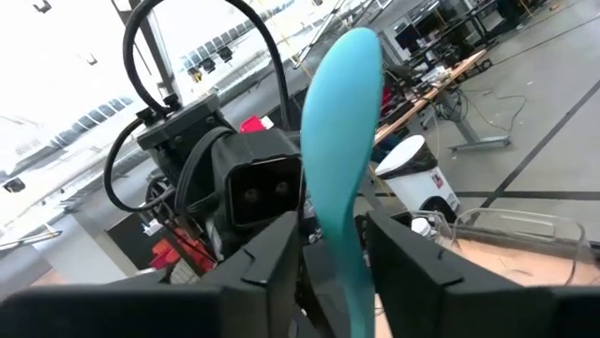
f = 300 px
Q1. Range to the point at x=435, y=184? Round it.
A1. Relative to the camera, the point at x=435, y=184 sits at a depth of 2.2 m.

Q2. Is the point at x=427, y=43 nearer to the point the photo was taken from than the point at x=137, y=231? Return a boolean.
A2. false

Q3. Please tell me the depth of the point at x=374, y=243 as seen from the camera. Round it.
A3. The range from the camera to the point at x=374, y=243 is 0.1 m.

